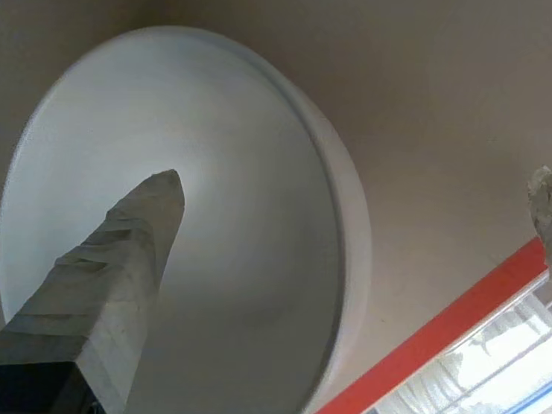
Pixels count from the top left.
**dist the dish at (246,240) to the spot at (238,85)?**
1.9 inches.

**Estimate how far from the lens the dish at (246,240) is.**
6.2 inches.

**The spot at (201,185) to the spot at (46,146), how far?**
1.8 inches.

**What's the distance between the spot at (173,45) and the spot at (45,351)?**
3.2 inches.

